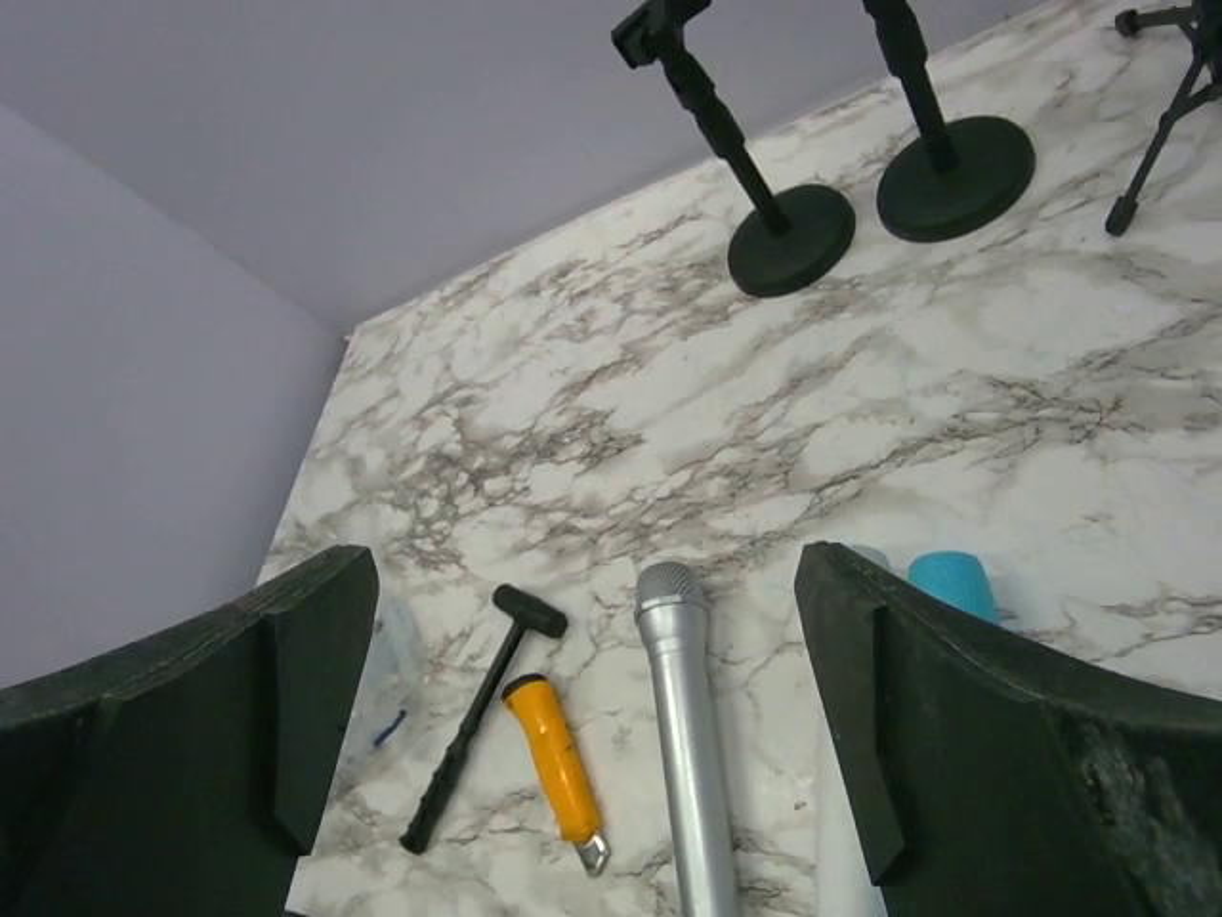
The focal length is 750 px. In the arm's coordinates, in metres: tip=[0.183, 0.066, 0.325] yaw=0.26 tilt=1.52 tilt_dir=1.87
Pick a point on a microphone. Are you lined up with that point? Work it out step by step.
Microphone: at (673, 612)
Going straight down, the gripper lands at: (979, 820)
Offset right in the picture ≈ -0.138 m
Offset up in the picture ≈ 0.130 m
Picture right, in the arm's axes = (cos(yaw), sin(yaw)) = (cos(0.26), sin(0.26)) = (0.966, 0.257)
Picture up, in the arm's axes = (-sin(yaw), cos(yaw)) = (-0.257, 0.966)
Move = offset right · picture right + offset up · picture up = -0.138 · (0.966, 0.257) + 0.130 · (-0.257, 0.966) = (-0.167, 0.090) m
New position = tip + move = (0.183, 0.066) + (-0.167, 0.090) = (0.016, 0.156) m
Distance to move = √((-0.167)² + 0.090²) = 0.190 m
Lined up (within 0.02 m)? 0.190 ≥ 0.02, so no
